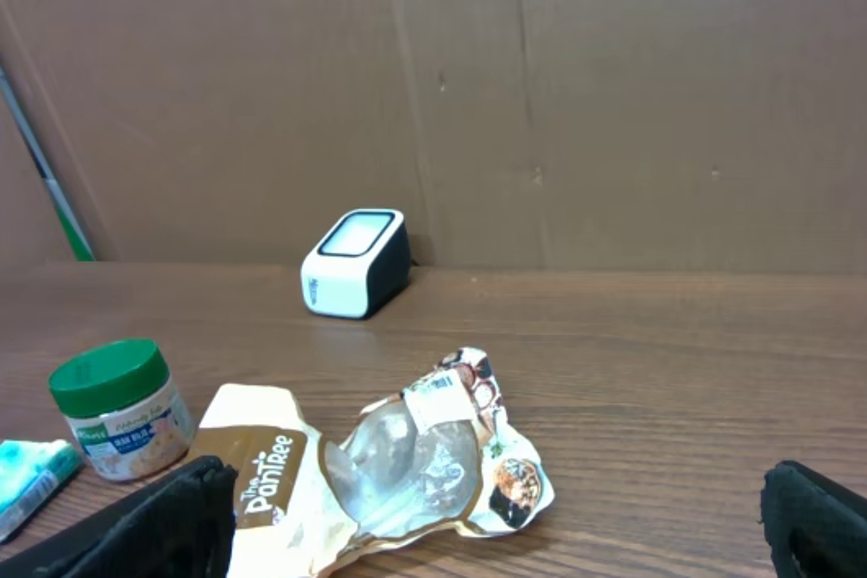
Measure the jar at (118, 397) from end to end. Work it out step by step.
Actual size ~ 9.7 cm
Opposite edges: (95, 350), (154, 470)
Apparent size = sqrt((154 - 95)**2 + (470 - 350)**2) = 134 px
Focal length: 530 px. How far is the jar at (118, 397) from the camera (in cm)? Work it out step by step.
Depth = focal length * actual size / apparent size = 530 * 9.7 / 134 = 38.4 cm
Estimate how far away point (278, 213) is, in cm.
75.7
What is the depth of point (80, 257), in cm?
97.0
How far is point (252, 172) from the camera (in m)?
0.74
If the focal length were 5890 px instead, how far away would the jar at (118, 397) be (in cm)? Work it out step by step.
Depth = focal length * actual size / apparent size = 5890 * 9.7 / 134 = 426.4 cm
